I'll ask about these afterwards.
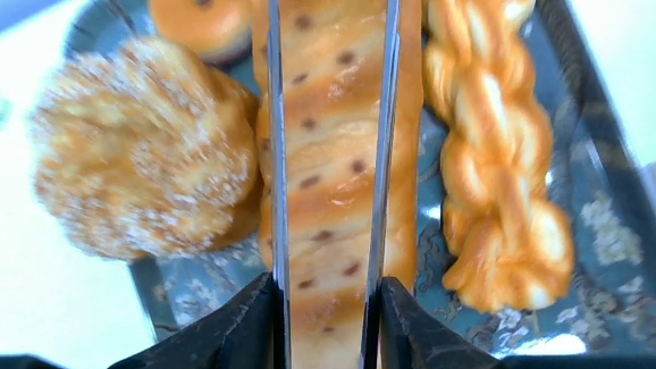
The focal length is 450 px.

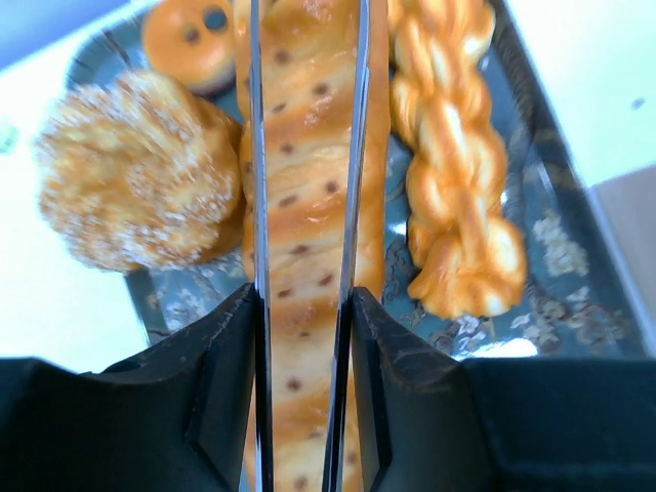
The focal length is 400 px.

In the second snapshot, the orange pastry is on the left.
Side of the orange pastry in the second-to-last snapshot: left.
